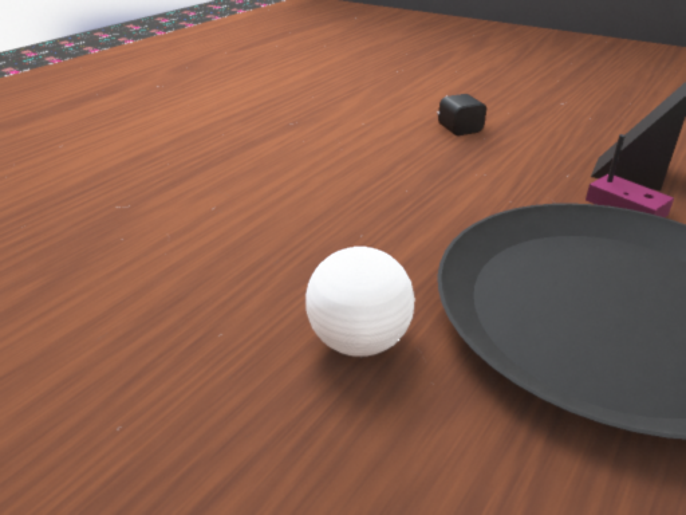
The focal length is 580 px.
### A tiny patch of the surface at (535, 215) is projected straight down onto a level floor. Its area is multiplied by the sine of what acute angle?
approximately 54 deg

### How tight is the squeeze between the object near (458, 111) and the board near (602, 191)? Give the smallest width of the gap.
approximately 17 cm

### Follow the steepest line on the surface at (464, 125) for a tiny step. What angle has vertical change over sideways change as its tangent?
approximately 90 deg

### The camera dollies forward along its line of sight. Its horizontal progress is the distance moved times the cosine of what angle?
approximately 35 deg

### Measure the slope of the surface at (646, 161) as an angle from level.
approximately 90 deg

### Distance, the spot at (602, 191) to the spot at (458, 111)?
approximately 20 cm

